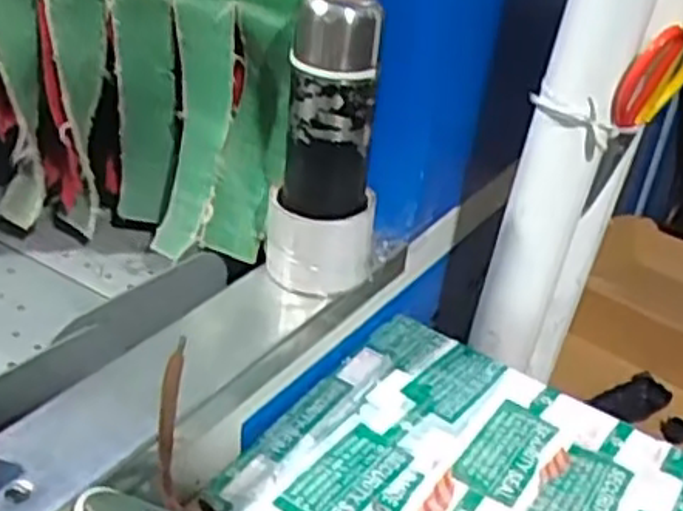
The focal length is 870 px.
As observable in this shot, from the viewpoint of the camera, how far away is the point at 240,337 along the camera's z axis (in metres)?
0.68

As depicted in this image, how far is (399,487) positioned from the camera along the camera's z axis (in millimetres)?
647

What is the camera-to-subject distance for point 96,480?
52.9 centimetres

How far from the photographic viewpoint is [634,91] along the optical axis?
2.243 ft

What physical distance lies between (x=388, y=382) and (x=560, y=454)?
0.15 metres

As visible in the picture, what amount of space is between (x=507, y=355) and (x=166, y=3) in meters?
0.48

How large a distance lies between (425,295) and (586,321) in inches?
15.63

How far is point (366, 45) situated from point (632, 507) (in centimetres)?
39.7

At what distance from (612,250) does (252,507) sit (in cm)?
89.2

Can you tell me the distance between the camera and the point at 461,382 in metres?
0.75

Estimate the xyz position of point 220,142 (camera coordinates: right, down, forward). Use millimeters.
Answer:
(-101, -94, 725)

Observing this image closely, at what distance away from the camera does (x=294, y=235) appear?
68.1 centimetres

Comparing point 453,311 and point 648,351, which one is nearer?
point 453,311

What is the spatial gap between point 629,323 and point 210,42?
0.74 meters

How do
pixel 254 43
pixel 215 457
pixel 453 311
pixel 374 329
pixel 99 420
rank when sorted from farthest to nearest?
1. pixel 453 311
2. pixel 374 329
3. pixel 254 43
4. pixel 215 457
5. pixel 99 420

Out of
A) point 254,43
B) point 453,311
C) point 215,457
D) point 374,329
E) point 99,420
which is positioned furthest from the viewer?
point 453,311

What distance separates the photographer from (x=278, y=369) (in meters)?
0.69

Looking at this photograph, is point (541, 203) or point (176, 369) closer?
point (176, 369)

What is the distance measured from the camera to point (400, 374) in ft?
2.45

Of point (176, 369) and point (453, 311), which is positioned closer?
point (176, 369)

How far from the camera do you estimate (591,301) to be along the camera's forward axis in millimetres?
1173

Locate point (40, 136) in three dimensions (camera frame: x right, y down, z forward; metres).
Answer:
(-0.257, -0.102, 0.744)

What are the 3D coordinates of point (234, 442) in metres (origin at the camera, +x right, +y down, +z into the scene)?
(-0.082, 0.143, 0.659)
